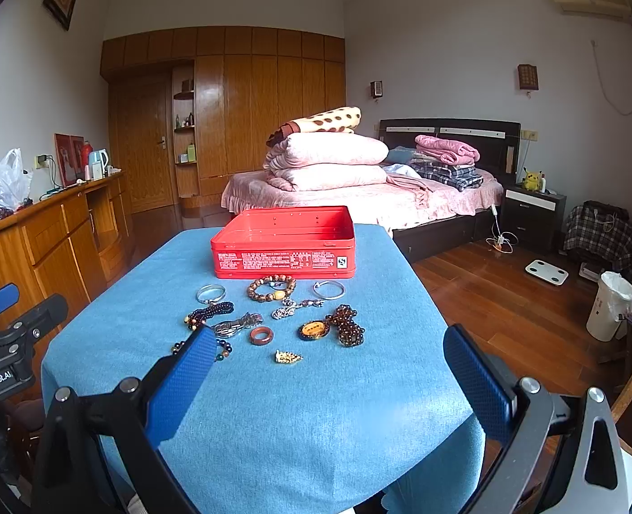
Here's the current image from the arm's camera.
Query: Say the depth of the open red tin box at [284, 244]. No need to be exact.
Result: About 0.44 m
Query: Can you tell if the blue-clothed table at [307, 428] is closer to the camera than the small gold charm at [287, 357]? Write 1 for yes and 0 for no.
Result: 1
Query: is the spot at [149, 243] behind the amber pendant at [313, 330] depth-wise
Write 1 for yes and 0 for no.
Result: 1
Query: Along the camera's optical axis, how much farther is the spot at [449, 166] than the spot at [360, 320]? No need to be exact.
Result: About 1.34 m
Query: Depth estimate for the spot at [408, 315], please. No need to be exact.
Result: About 0.35 m
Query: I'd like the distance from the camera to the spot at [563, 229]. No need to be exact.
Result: About 1.59 m
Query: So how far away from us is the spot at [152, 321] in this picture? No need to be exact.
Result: About 0.35 m
